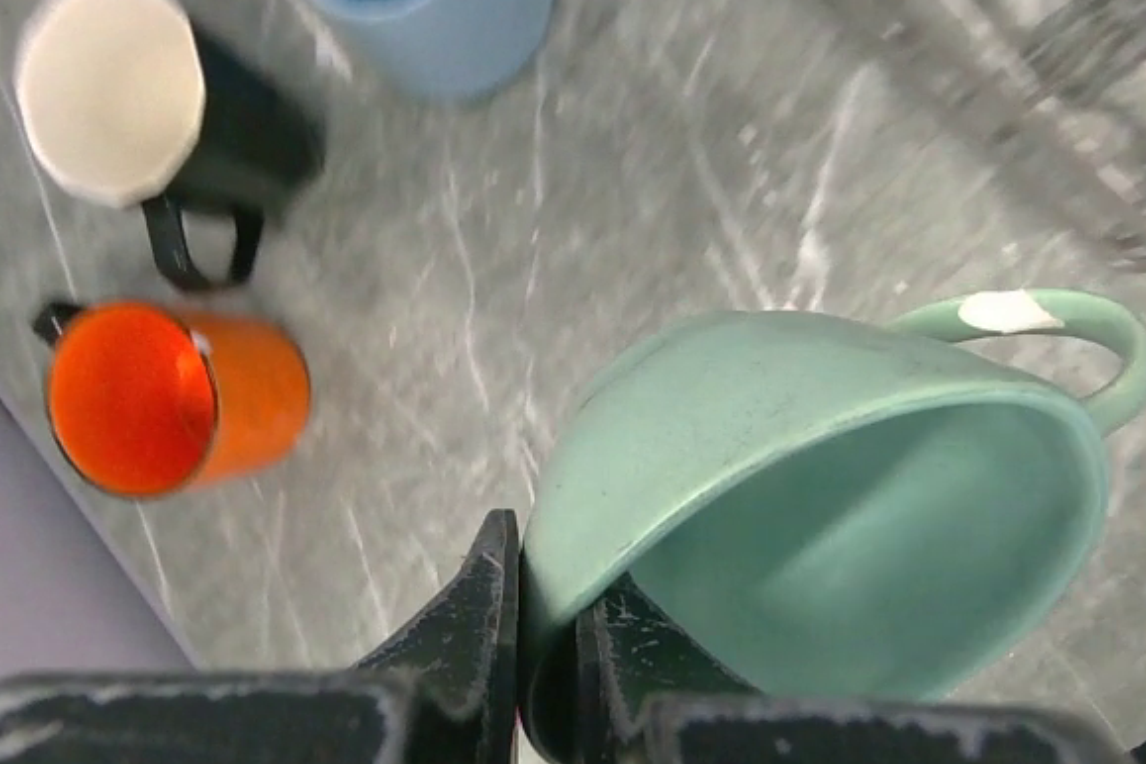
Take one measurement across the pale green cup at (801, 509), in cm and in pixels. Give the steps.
Real span: about 8.6 cm
Edges: (526, 552), (1106, 462)
Span in pixels = sqrt((1106 - 526)^2 + (552 - 462)^2) = 587 px
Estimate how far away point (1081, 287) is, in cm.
33.0
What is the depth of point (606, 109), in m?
0.37
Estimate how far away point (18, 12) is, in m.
0.43
